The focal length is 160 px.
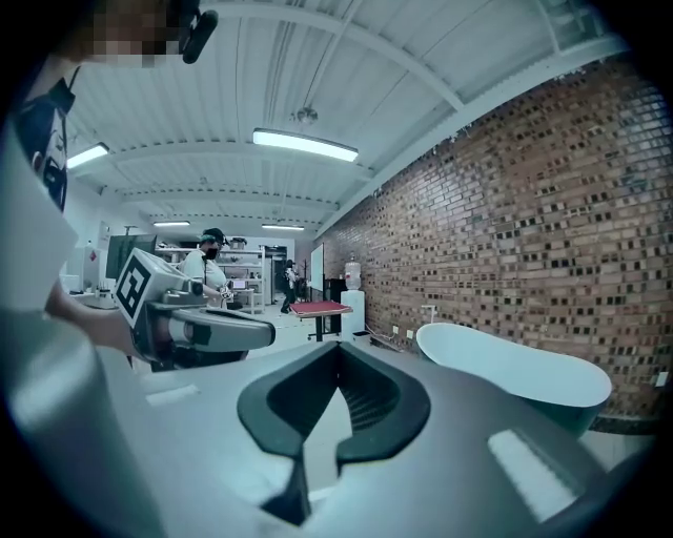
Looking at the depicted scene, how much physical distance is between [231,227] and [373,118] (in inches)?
182.63

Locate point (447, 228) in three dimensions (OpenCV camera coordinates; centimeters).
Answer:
(101.1, -33.5, 132.4)

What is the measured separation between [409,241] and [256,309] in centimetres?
431.5

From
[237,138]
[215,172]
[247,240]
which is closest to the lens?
[237,138]

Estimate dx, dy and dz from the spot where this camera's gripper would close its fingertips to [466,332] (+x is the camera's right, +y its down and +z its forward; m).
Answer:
(1.039, 0.512, 0.939)

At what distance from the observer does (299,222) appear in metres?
4.859

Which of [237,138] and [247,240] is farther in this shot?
[247,240]

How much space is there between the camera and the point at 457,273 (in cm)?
122.9

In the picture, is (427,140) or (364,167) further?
(364,167)

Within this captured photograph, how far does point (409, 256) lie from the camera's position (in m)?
1.778

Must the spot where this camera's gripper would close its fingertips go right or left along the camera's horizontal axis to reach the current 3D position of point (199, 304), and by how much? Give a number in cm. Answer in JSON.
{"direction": "left", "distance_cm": 16.3}

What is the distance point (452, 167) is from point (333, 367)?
184.3 centimetres

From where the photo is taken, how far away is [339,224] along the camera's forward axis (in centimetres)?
370.2

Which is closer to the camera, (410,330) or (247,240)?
(410,330)

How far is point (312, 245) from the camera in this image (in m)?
5.092

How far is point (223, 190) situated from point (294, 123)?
94.12 inches

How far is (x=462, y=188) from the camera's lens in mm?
1149

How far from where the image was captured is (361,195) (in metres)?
2.771

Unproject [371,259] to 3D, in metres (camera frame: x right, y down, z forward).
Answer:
(0.496, -0.078, 2.491)

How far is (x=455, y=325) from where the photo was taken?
1.122 m

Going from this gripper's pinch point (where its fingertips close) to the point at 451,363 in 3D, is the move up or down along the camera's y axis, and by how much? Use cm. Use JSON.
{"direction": "down", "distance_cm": 71.8}

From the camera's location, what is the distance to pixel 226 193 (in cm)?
289.3

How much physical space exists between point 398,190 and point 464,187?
2.995ft

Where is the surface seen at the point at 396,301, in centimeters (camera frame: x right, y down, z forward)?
(72.1, 47.6, 194.1)

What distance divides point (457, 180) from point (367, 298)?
2.050 metres

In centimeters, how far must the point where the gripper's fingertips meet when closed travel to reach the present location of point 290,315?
437.0

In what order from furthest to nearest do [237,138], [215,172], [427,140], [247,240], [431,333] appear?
[247,240] > [215,172] > [237,138] > [427,140] > [431,333]
